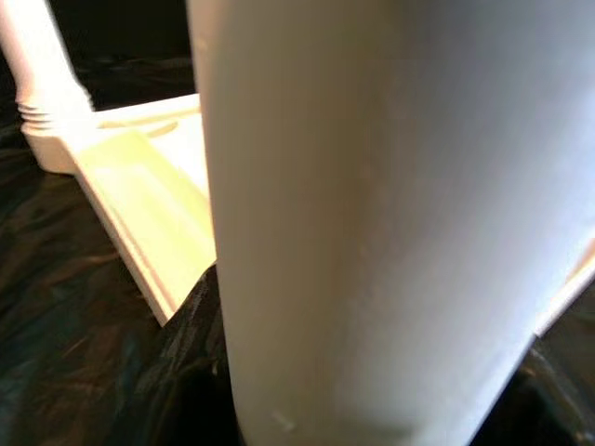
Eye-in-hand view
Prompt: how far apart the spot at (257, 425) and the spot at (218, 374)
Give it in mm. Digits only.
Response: 12

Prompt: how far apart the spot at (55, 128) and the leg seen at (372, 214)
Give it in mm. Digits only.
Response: 298

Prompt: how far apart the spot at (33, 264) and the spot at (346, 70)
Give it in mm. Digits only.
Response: 219

